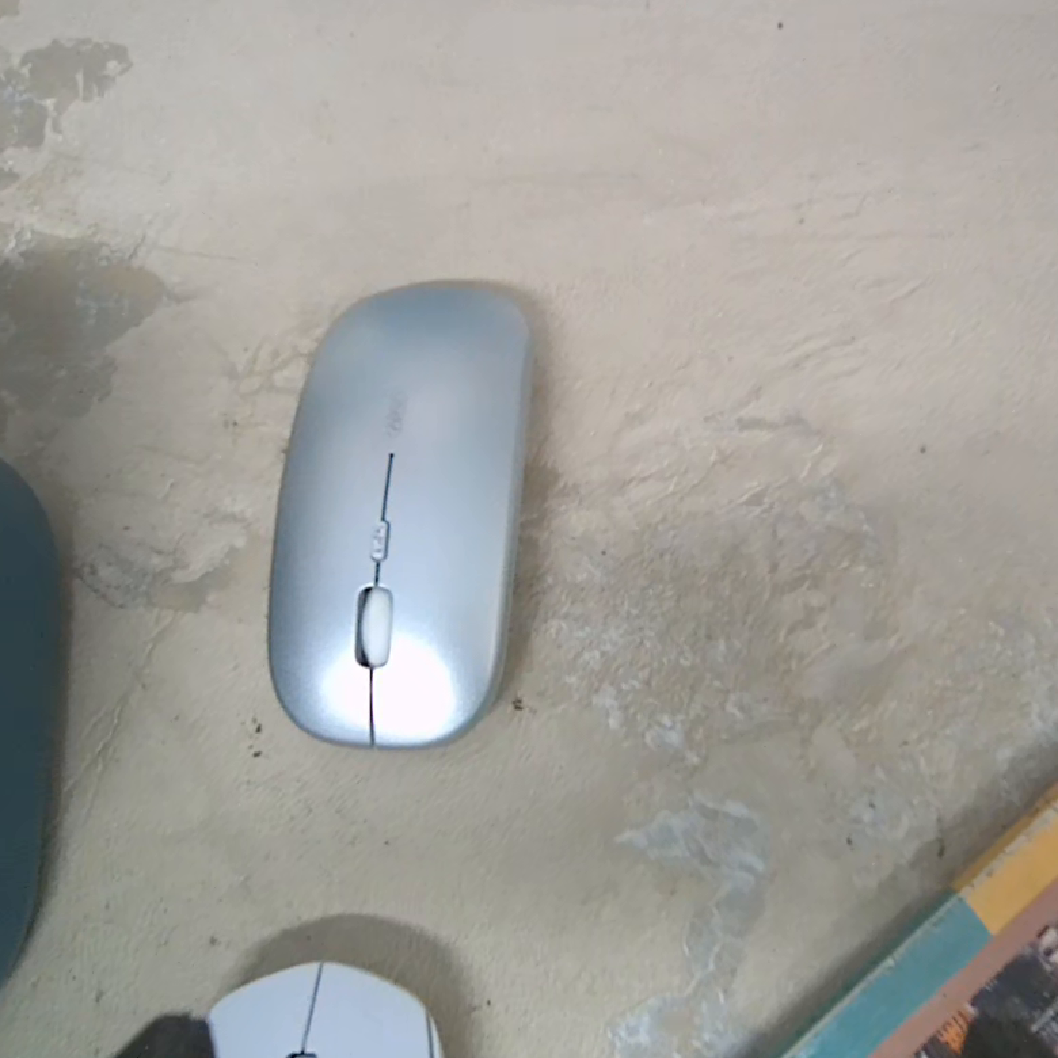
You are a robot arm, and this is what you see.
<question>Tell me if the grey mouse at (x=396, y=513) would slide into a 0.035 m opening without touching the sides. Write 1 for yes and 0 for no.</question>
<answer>0</answer>
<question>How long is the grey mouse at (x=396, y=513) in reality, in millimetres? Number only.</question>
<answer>107</answer>
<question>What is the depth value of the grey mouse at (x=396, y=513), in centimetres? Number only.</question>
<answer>20.8</answer>
